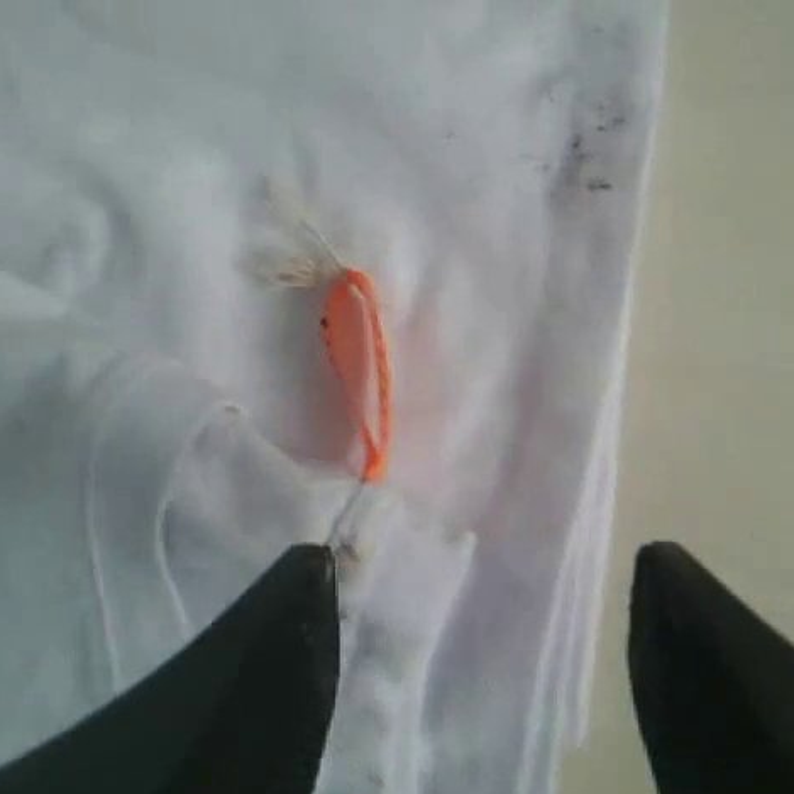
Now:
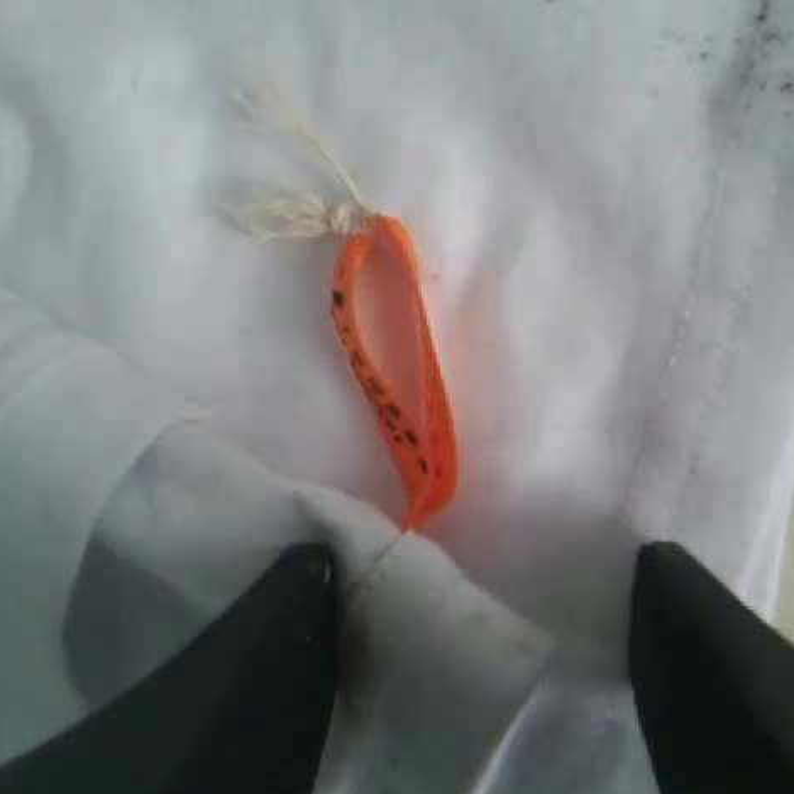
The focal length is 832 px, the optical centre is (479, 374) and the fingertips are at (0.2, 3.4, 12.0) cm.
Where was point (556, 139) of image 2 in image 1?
[460, 216]
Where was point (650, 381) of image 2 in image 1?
[528, 366]
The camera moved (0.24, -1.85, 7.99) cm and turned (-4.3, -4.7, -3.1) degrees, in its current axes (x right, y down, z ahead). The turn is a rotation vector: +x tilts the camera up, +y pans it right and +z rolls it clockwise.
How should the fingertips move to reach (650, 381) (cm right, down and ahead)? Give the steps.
Match in image 1: (528, 366)
Lens distortion: small
Corrected for the turn = (528, 366) rotated by (4.3, 4.7, 3.1) degrees = (599, 308)
Shift in y = 308 - 381 = -73 px
Pixels from centre = 308 - 374 = -66 px
Depth = (focal length * move down - pixels from centre * move ahead) / shift = (832 * (-1.85) - (-66) * 7.99) / (-73) = (-1539.2 - (-527.34)) / (-73) = -1011.86 / (-73) = 13.9 cm
Right of the camera = (x - centre x) * depth / focal length = (650 - 479) * 13.9 / 832 = 2.9 cm
Down from the camera = (y - centre y) * depth / focal length = (381 - 374) * 13.9 / 832 = 0.1 cm
Offset = (right, down, depth) - fingertips = (2.9, 0.1, 13.9) - (0.2, 3.4, 12.0) = (2.7, -3.3, 1.9) cm
Would the fingertips close on that exact spot? no
